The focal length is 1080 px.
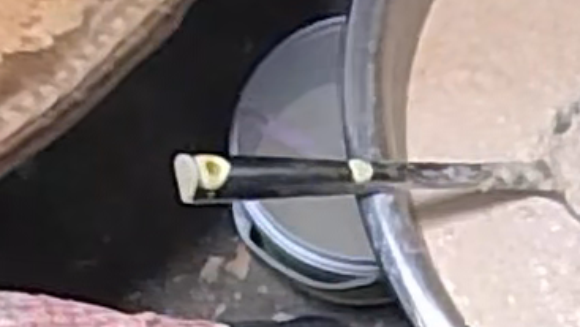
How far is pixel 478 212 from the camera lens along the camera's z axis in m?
0.717

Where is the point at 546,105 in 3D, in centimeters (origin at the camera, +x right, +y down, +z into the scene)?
(17.8, -4.1, 74.5)

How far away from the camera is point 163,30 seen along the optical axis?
26.29 inches

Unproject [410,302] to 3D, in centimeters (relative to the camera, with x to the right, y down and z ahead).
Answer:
(6.8, 7.9, 61.1)

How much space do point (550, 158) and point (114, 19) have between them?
305mm

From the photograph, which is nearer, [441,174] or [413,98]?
[441,174]

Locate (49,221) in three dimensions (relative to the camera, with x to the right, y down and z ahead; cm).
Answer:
(-24.9, 6.1, 112.8)

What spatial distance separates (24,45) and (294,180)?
0.178m

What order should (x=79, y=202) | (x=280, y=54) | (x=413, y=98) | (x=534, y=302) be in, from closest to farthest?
(x=534, y=302)
(x=413, y=98)
(x=280, y=54)
(x=79, y=202)

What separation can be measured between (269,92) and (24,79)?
13.45 inches

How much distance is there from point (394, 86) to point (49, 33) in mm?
221

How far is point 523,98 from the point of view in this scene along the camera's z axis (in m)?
0.749

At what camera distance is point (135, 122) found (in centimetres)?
117.9

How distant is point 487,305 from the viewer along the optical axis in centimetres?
70.0

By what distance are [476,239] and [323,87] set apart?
380mm

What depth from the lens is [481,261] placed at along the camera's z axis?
70.7 cm

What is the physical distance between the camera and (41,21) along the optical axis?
63.5 cm

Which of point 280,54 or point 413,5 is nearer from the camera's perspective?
point 413,5

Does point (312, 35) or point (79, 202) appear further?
point (79, 202)

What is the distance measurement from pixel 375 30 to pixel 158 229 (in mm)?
504

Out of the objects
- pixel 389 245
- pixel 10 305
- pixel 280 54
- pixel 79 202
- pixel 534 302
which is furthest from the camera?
pixel 79 202

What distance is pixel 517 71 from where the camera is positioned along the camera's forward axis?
0.759 meters

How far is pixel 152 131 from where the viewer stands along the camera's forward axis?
46.06 inches
